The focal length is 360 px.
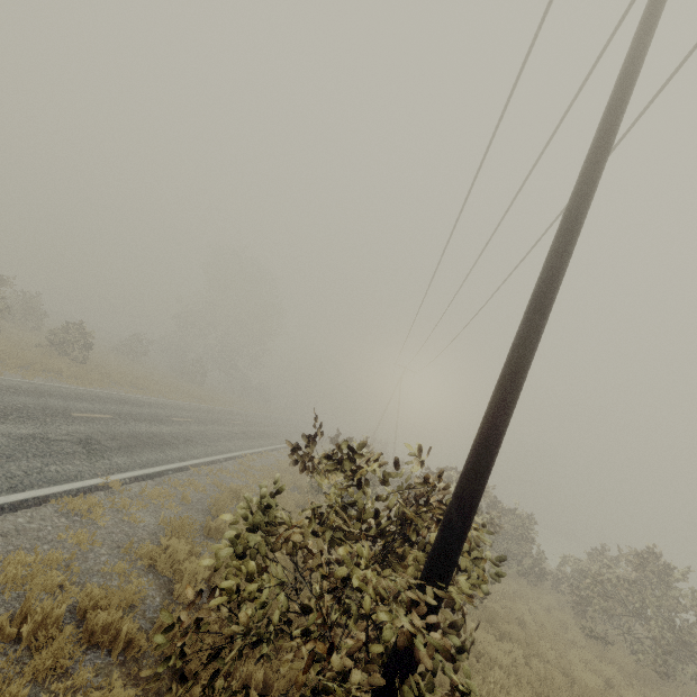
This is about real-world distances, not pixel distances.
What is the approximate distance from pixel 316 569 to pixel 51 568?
4089 millimetres

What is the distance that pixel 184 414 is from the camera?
64.6 feet

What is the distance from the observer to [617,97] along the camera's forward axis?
440 centimetres

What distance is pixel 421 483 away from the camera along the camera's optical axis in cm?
390

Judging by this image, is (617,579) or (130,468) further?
(617,579)

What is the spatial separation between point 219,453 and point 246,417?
623 inches

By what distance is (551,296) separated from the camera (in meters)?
3.90

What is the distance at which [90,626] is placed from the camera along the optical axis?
4.23 m

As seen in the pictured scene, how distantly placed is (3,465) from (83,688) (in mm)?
5040

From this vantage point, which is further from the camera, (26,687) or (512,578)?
(512,578)

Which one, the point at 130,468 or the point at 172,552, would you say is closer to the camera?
the point at 172,552

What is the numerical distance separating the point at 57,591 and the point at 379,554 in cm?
424

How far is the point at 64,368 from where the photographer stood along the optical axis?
58.9 feet

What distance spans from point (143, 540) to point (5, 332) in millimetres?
22692

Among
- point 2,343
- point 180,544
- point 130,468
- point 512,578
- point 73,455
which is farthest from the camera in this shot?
point 2,343

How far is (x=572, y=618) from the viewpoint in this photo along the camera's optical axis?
13.3m

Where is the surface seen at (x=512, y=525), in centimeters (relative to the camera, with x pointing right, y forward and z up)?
(730, 1605, -793)

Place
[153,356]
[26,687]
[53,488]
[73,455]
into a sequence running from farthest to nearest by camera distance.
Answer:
[153,356], [73,455], [53,488], [26,687]

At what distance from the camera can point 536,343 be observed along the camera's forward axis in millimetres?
3824

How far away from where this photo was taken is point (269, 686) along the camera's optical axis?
15.8ft

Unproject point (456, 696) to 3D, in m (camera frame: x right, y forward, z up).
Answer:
(0.92, 3.04, -2.96)
